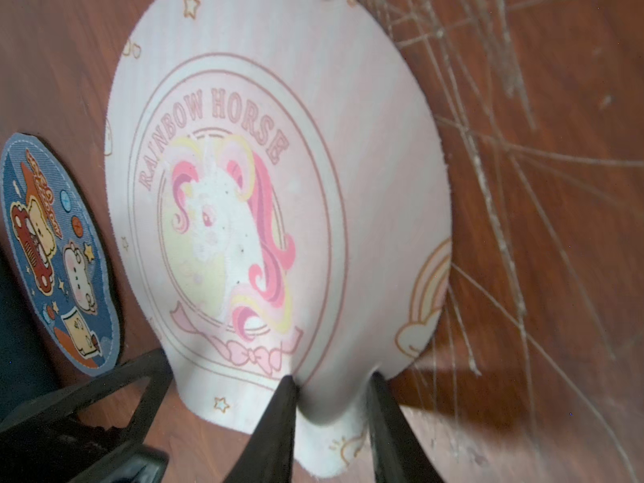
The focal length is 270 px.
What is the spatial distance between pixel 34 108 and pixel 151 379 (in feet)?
0.575

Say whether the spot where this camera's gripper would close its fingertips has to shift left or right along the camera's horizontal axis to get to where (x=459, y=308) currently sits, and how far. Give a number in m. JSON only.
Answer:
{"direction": "right", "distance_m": 0.033}

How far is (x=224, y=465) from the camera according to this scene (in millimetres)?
163

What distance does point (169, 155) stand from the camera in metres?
0.116

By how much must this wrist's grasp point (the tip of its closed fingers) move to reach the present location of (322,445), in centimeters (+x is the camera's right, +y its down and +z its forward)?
(-0.5, 2.2, 0.7)

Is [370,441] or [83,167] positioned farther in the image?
[83,167]

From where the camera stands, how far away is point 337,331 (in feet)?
0.292

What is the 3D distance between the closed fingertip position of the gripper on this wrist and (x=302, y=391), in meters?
0.013

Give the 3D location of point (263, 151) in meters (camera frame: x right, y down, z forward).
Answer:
(-0.019, -0.027, 0.089)

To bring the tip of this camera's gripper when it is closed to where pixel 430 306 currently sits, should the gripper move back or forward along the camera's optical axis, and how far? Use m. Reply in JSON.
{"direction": "back", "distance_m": 0.019}

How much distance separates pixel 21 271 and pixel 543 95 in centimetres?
38.2

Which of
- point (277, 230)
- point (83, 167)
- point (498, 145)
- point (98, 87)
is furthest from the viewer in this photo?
point (83, 167)

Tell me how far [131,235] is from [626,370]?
7.50 inches

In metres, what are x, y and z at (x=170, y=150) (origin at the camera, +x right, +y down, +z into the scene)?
(-0.063, -0.035, 0.115)

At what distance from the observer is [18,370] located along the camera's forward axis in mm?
270

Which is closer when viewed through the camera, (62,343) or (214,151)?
(214,151)

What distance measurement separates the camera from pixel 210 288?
12.2 centimetres

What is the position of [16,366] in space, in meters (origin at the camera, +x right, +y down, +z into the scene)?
(-0.288, 0.110, 0.270)

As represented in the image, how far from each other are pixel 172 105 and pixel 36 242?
0.216 meters

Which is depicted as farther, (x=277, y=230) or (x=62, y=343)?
(x=62, y=343)

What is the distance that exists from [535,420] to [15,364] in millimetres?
405

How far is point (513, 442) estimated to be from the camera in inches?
2.95

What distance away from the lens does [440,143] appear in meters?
0.066

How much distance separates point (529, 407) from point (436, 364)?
0.080ft

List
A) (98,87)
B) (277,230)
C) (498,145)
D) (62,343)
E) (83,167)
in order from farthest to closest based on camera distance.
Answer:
(62,343)
(83,167)
(98,87)
(277,230)
(498,145)

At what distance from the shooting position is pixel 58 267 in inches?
8.60

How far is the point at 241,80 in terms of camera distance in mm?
88
